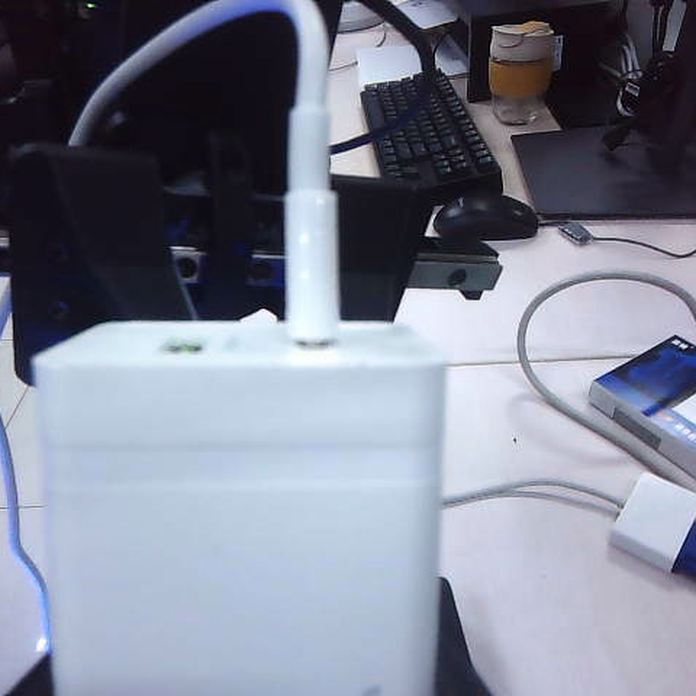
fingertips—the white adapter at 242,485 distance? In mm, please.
34
